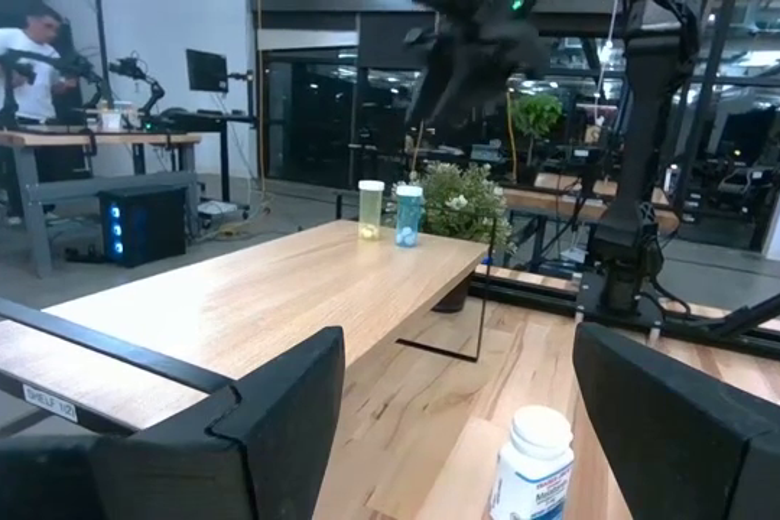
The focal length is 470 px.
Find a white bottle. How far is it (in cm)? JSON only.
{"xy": [536, 462], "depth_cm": 31.2}
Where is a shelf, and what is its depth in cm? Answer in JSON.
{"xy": [269, 295], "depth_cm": 33.9}
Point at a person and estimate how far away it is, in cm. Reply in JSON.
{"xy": [10, 41], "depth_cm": 266.4}
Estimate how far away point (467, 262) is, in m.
0.462
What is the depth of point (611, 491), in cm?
38.0
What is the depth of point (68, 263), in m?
2.786
